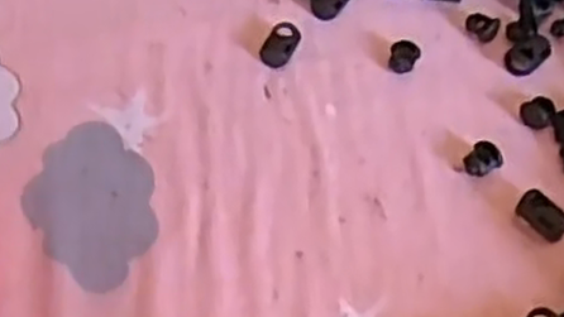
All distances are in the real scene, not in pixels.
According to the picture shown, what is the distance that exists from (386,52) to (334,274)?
0.394 feet

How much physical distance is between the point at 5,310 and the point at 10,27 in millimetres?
152

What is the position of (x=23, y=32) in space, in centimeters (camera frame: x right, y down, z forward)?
(-11.8, -5.8, 43.1)

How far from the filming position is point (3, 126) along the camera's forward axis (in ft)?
1.289

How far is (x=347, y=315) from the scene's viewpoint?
13.77 inches

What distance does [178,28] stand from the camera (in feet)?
1.439

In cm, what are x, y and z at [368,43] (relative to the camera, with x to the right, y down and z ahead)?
(3.9, -5.2, 43.8)

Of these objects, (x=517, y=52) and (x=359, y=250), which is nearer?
(x=359, y=250)

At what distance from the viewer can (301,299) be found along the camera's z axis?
0.351 m

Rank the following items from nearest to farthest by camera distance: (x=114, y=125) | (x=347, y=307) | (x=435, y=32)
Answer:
(x=347, y=307), (x=114, y=125), (x=435, y=32)

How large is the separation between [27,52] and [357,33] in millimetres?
150

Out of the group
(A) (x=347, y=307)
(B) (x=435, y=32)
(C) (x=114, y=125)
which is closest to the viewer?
(A) (x=347, y=307)

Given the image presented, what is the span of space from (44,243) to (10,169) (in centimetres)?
4.1

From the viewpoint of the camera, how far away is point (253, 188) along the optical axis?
0.382m

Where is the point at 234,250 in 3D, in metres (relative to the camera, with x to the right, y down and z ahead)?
(-0.018, 0.035, 0.362)

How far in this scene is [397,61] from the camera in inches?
16.84

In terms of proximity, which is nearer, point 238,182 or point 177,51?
point 238,182

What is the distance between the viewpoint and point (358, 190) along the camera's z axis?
0.387m

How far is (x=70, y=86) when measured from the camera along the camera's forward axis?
16.12 inches

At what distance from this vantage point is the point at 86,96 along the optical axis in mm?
407

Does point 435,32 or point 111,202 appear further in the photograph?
point 435,32

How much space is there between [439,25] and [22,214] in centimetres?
20.8

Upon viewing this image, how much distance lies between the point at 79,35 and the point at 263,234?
137 mm
